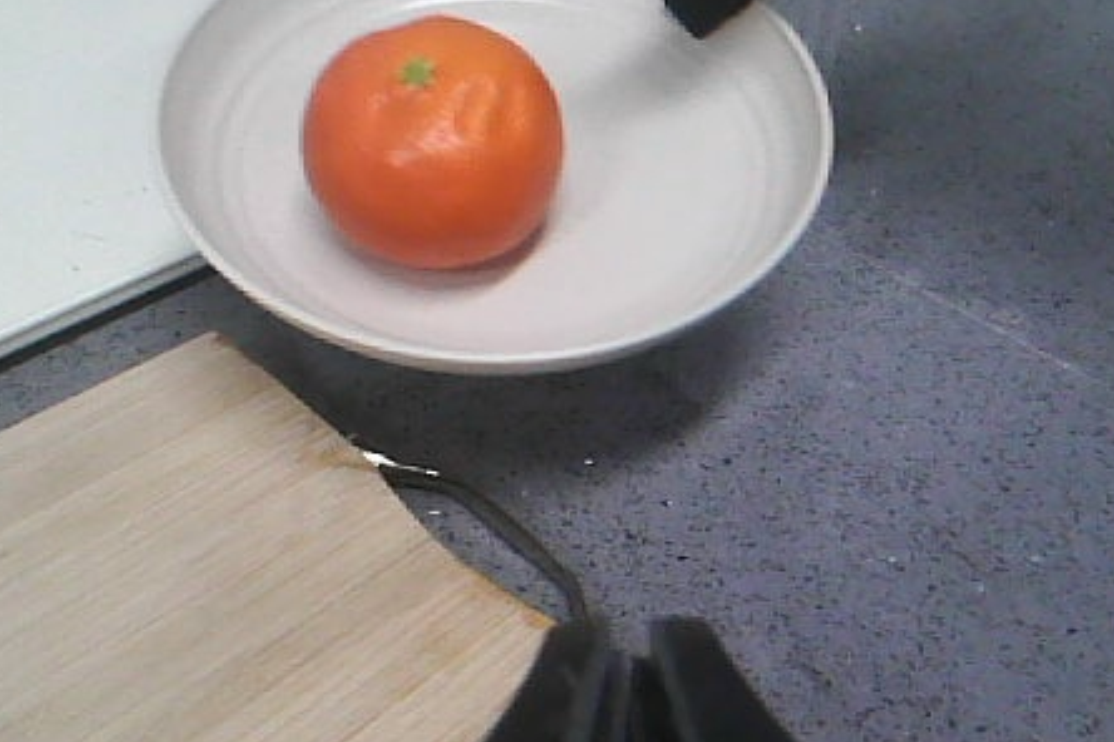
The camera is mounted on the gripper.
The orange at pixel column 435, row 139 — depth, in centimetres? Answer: roughly 33 centimetres
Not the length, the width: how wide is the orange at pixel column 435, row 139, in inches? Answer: roughly 3 inches
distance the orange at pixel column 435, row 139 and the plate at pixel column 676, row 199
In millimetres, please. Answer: roughly 87 millimetres
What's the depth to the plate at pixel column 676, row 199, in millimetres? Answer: roughly 385 millimetres
